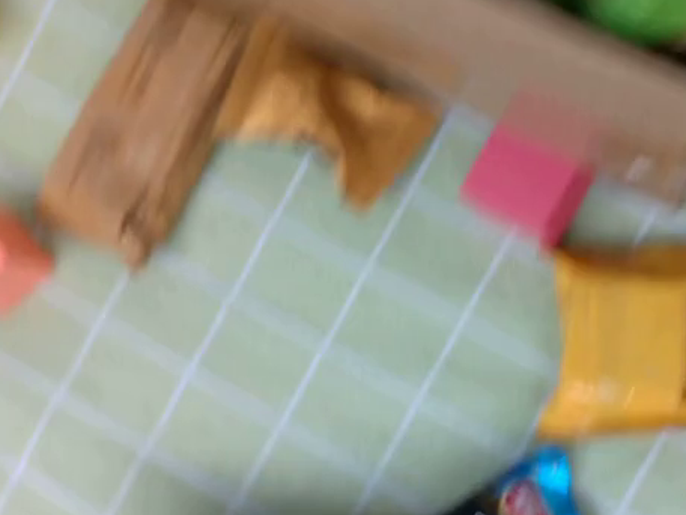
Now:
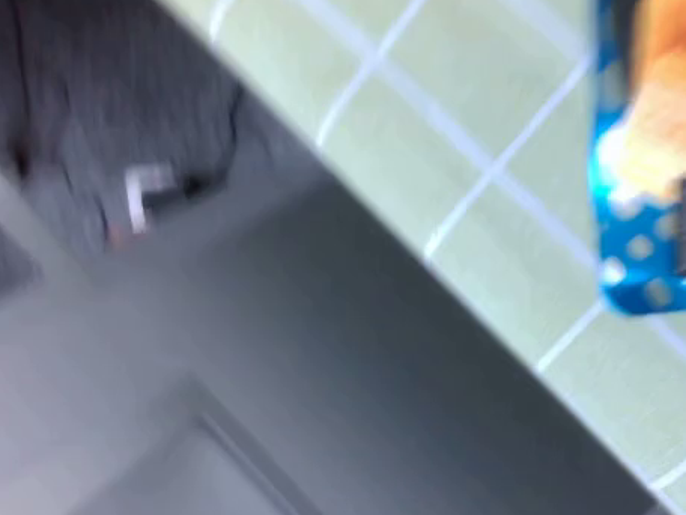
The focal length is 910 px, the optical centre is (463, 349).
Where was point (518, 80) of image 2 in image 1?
out of view
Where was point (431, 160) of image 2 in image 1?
out of view
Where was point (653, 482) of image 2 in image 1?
out of view
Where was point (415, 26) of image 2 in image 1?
out of view
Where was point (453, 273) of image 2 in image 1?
out of view
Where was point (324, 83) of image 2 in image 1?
out of view
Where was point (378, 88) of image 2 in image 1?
out of view
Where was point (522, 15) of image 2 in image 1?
out of view
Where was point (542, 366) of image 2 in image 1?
out of view
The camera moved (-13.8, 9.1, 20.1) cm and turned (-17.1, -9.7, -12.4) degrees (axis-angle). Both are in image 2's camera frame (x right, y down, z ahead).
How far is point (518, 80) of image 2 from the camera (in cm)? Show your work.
Same point in image 1: out of view, so can't triangulate
Depth ≈ 25.1 cm
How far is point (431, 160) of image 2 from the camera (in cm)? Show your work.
Same point in image 1: out of view, so can't triangulate
Depth ≈ 26.6 cm
